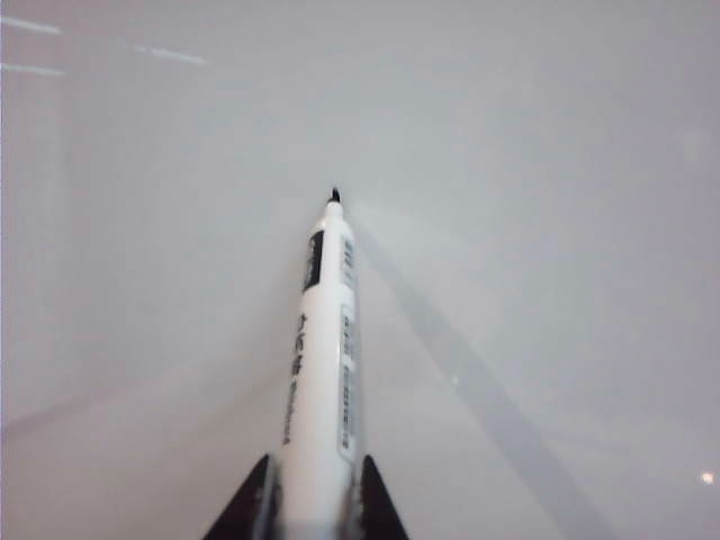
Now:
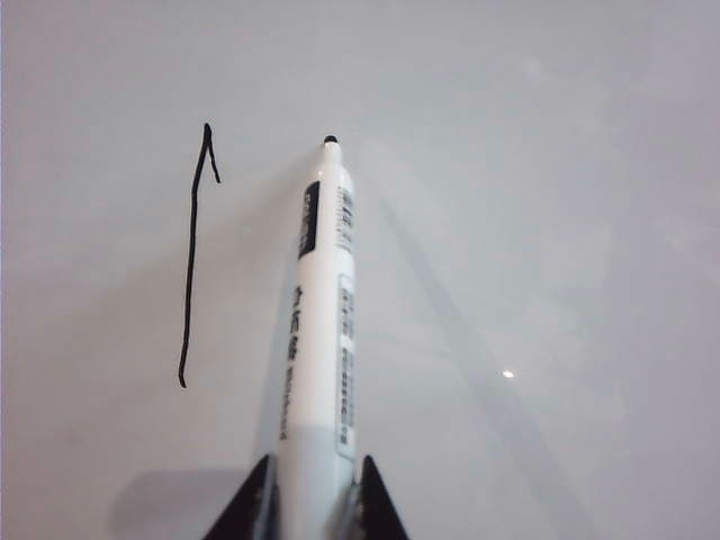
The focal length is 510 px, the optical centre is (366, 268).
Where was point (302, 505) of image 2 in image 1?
moved
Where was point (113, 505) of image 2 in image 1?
out of view
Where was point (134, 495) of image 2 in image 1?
out of view
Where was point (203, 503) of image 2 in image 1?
out of view
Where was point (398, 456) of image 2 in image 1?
out of view
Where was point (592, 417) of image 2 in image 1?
out of view
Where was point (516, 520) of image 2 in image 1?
out of view
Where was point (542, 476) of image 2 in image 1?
out of view
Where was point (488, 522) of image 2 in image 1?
out of view
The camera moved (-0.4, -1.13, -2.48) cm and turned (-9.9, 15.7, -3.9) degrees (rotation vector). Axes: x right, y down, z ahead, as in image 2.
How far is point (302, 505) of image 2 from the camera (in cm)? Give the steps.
In image 1: it moved, so can't triangulate
Estimated depth ≈ 8.3 cm
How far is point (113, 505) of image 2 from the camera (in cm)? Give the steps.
In image 1: out of view, so can't triangulate
Estimated depth ≈ 27.4 cm
